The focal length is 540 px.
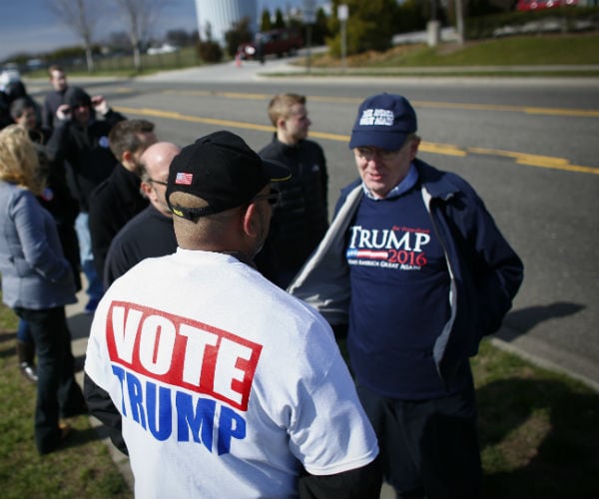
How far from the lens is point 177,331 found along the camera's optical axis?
1.41 metres

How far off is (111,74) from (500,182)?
40.5m

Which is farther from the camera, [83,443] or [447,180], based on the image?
[83,443]

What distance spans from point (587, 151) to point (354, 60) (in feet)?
72.8

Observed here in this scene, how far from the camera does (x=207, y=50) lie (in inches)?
1599

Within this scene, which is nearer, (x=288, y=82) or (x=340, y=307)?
(x=340, y=307)

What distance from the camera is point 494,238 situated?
8.21 feet

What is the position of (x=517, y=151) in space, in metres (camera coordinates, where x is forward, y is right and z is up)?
(9.34, 3.75, 1.69)

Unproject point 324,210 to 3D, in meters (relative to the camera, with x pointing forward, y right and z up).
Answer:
(4.45, 0.21, 0.32)

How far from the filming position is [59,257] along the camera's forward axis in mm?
3412

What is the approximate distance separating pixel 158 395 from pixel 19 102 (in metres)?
5.51

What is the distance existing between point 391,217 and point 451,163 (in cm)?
677

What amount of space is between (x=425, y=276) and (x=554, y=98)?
1340 centimetres

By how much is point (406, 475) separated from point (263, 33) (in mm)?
39399

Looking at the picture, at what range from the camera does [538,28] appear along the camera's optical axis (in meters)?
26.1

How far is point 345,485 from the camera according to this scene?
1389 mm

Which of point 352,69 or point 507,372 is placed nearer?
point 507,372

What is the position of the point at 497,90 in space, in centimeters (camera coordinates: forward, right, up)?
(1641, 598, 481)

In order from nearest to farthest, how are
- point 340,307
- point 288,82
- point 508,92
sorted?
point 340,307
point 508,92
point 288,82

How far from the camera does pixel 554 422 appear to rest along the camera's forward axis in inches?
129

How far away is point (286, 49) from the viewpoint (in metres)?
37.5

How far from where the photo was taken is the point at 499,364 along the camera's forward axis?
152 inches

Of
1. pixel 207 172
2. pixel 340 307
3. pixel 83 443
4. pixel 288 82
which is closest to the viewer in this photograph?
pixel 207 172
